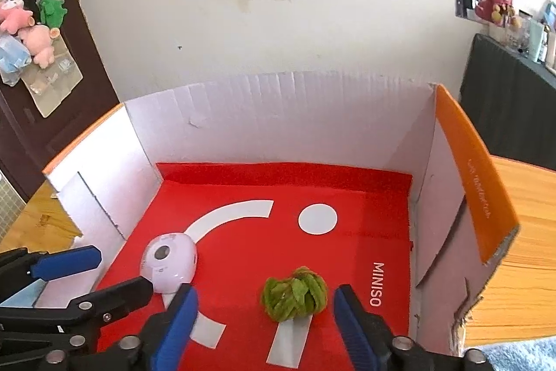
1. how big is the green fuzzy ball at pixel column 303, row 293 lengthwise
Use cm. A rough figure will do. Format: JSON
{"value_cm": 4}
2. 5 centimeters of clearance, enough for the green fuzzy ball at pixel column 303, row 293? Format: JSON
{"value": true}
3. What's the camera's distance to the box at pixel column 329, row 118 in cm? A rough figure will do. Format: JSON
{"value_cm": 19}
